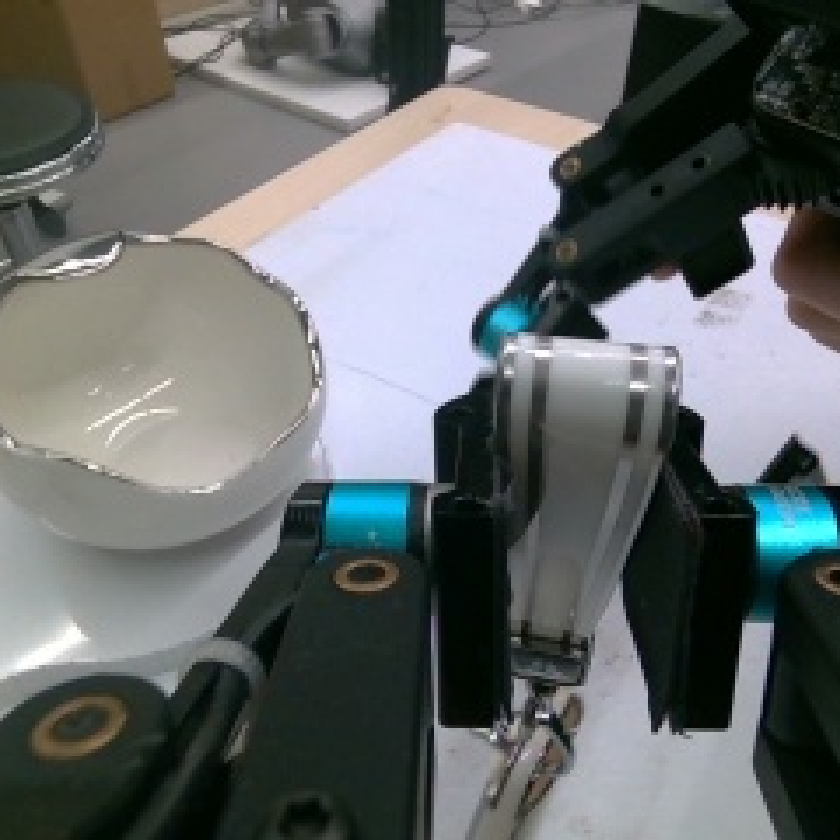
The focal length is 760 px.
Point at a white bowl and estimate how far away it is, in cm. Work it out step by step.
Location: (138, 386)
Endpoints: (141, 236), (141, 547)
Size in pixels = 547 - 236 = 311 px
Actual size ≈ 12.9 cm
Depth = focal length × actual size / size in pixels = 760 × 12.9 / 311 = 31.5 cm
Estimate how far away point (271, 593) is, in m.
0.076
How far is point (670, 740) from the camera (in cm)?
28.9
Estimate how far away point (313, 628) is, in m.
0.063
